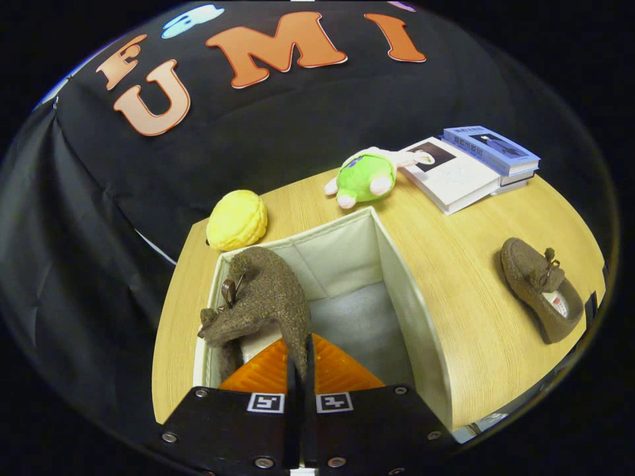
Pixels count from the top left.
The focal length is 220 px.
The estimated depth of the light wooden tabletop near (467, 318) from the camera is 23cm.
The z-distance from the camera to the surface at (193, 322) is 38cm.
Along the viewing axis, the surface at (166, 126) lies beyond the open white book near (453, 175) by 9cm.
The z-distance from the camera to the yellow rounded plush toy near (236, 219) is 45cm.
